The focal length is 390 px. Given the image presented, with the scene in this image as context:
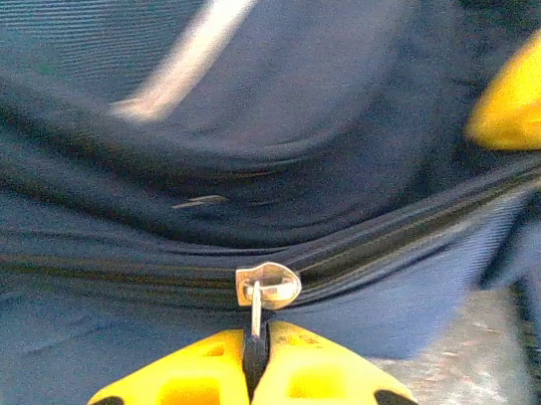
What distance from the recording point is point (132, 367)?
14.2 centimetres

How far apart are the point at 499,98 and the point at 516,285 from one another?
0.383ft

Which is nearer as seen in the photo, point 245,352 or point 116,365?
point 245,352

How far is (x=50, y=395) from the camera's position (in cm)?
13.4

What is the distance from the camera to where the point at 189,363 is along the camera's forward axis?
0.073 metres

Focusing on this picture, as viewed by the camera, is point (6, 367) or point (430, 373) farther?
point (430, 373)

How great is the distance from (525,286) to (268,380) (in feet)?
0.624

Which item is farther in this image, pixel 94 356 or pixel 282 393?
pixel 94 356

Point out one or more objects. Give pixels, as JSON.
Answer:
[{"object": "slider", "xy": [267, 286]}]

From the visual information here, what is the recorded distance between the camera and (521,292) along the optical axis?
0.674ft

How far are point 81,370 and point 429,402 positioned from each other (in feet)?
0.479

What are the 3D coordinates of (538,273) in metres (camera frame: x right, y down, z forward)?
(0.139, 0.037, 0.207)

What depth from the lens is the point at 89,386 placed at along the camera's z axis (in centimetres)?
13.8

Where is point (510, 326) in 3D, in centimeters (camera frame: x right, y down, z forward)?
(12.1, 6.3, 20.0)

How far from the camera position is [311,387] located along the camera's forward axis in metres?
0.073

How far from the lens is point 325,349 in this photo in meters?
0.078

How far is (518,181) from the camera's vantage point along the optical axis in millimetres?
130
